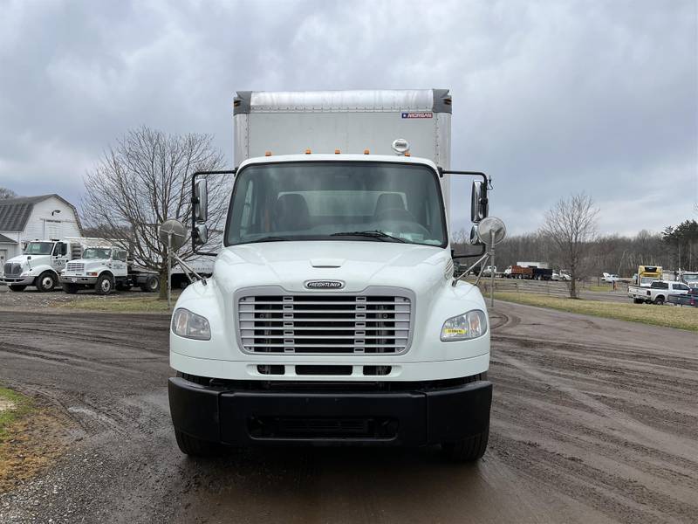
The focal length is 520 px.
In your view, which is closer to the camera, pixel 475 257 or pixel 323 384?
pixel 323 384

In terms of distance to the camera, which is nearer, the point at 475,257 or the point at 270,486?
the point at 270,486

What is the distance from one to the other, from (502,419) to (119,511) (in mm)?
3669

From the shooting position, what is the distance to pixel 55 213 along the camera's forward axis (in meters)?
50.0

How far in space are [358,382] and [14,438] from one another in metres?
3.29

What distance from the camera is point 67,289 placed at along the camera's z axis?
26.1 metres

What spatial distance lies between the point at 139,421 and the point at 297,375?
8.71ft

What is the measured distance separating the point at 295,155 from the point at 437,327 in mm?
2290

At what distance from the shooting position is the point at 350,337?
3.41m

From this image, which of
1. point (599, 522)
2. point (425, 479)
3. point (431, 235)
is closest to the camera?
point (599, 522)

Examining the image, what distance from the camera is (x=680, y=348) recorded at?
428 inches

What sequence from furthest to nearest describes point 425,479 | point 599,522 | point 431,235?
point 431,235 > point 425,479 > point 599,522

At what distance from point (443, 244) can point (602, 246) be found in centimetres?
5424

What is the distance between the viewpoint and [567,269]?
33.3 metres

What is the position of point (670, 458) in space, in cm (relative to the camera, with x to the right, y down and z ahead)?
(268, 163, 436)

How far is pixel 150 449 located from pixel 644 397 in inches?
226

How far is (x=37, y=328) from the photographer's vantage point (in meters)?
12.6

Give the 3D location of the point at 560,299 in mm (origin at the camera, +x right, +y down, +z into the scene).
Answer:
(12052, 2162, 29734)

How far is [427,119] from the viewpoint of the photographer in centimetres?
584

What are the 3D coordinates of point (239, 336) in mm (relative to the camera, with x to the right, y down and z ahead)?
(-725, 494, 3457)

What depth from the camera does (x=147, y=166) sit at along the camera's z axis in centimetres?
1914

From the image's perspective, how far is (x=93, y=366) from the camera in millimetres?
8031

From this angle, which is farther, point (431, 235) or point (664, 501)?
point (431, 235)
